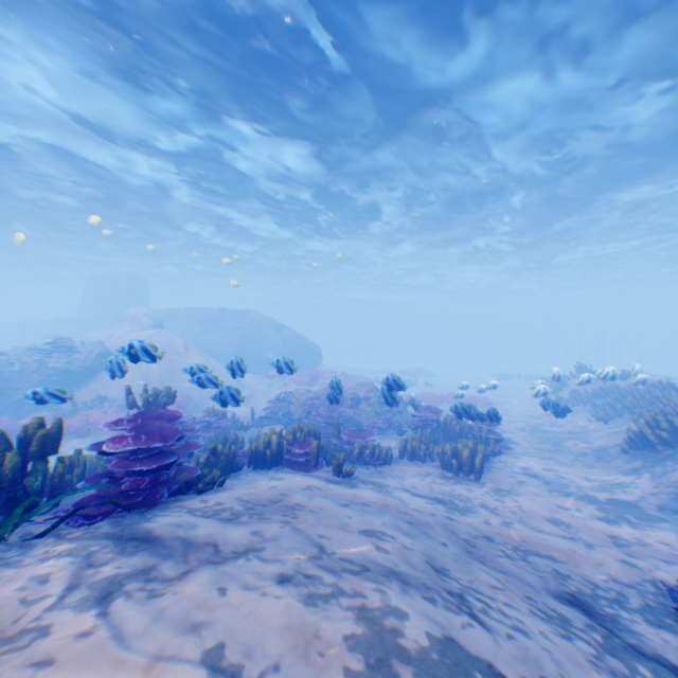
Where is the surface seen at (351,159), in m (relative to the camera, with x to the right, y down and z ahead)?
(0.61, -9.05, 17.08)

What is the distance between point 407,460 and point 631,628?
245 inches

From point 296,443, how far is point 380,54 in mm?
12237

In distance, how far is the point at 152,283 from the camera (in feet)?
174

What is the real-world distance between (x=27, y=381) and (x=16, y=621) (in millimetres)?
17336

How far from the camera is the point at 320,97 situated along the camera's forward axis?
12.9m

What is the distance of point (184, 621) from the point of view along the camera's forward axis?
2084mm

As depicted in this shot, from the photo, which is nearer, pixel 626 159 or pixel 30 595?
pixel 30 595

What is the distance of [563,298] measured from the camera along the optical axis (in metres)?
62.0

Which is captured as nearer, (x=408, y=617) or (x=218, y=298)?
(x=408, y=617)

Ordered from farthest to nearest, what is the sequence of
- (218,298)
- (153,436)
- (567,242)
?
(218,298), (567,242), (153,436)

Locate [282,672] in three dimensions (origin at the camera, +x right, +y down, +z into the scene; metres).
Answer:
(-0.29, 1.73, 1.76)

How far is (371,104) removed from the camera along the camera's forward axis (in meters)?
13.2

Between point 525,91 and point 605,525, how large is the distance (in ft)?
46.2

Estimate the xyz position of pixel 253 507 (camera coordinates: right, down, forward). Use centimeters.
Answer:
(-110, 218, 437)

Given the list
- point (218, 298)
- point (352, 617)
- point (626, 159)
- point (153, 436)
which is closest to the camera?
point (352, 617)

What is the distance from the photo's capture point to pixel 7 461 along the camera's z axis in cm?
427

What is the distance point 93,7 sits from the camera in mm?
9547

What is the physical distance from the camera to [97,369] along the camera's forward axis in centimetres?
1675

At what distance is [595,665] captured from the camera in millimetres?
2855

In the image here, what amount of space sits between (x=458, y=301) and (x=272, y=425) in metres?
61.5

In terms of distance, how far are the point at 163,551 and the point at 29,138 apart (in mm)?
21216

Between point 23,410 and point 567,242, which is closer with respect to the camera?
point 23,410
